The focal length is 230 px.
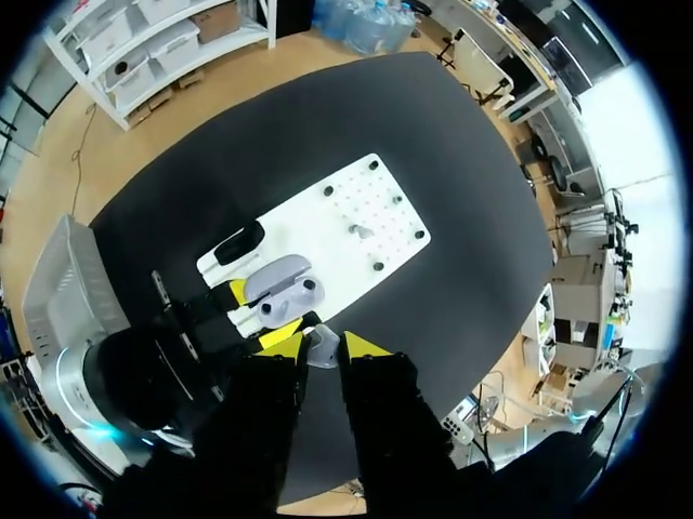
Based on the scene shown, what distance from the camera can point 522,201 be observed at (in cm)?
38.9

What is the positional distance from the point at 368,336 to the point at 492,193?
36.7 cm

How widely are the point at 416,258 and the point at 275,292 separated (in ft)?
0.793

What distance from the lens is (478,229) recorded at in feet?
1.159

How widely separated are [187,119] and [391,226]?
4.405 feet

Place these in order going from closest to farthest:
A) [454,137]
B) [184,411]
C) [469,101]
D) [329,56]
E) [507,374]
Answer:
[184,411] → [454,137] → [469,101] → [329,56] → [507,374]

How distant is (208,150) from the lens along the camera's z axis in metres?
0.279

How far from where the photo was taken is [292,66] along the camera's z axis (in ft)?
3.583

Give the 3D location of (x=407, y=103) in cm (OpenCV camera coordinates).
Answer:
(14.2, -28.1, 34.8)

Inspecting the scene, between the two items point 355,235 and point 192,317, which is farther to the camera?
point 355,235

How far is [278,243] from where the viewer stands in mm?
281

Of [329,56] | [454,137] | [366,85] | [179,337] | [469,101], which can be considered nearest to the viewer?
[179,337]

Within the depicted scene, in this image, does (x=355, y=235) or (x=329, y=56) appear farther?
(x=329, y=56)

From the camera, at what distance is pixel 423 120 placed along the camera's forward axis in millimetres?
351

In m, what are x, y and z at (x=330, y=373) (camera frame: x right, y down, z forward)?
(-0.002, 0.171, 0.290)

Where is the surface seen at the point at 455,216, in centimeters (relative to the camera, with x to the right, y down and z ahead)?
(20.8, -6.0, 34.5)

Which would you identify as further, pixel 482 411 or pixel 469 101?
pixel 482 411

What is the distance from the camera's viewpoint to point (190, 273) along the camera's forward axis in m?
0.264

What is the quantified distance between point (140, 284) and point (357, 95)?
46.4 centimetres

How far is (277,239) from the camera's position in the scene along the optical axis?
0.281 meters

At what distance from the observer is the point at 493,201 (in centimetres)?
36.7

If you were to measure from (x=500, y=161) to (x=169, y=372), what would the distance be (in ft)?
2.102

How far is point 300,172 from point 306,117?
3.91 inches
